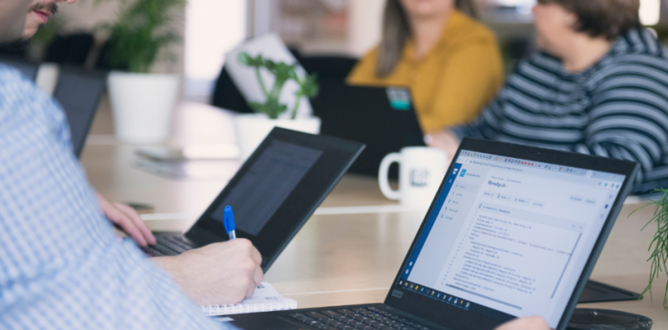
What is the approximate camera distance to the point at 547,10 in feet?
6.63

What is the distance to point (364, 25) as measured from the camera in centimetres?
666

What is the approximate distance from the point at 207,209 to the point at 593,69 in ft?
4.34

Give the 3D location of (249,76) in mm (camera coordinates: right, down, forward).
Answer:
(-264, -276, 2188)

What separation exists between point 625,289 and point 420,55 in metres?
1.79

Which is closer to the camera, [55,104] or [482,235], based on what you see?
[55,104]

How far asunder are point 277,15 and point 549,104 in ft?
18.8

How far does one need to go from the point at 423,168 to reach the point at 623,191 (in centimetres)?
87

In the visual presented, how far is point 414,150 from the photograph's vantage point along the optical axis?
149 cm

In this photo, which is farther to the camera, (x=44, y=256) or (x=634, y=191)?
(x=634, y=191)

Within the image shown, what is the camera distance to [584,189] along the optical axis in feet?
2.17

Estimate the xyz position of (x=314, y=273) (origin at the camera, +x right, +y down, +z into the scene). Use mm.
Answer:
(-28, 155, 1004)

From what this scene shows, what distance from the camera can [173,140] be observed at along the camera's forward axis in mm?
2453

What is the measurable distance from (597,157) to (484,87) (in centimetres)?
183

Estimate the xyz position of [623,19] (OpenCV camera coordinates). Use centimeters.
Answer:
(80, -40, 193)

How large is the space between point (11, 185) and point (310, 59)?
3.05 meters

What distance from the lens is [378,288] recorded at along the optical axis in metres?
0.93

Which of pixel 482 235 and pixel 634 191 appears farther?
pixel 634 191

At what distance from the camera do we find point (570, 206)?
663 millimetres

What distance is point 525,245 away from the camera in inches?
26.8

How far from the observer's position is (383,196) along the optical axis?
5.38ft

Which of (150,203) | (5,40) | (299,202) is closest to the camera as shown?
(5,40)

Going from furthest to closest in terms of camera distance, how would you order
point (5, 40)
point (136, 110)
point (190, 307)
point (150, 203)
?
point (136, 110) → point (150, 203) → point (5, 40) → point (190, 307)
